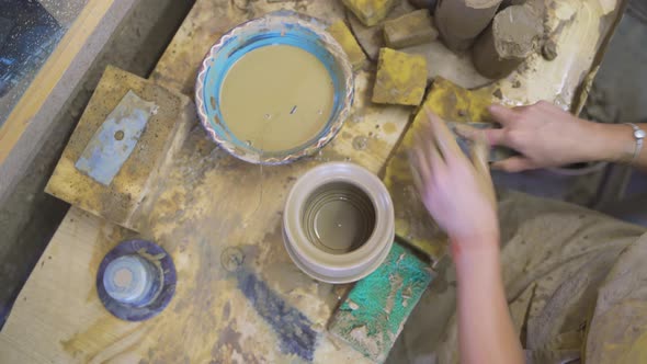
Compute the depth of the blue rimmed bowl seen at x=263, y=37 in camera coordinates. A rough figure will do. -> 28 in
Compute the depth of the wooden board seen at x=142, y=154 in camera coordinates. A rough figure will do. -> 27 in
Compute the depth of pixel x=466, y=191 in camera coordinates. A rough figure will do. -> 25 in
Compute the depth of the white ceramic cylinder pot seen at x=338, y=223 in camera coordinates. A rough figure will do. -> 26 in
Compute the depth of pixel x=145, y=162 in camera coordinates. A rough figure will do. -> 27 in
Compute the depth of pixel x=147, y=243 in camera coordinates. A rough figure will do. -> 27 in
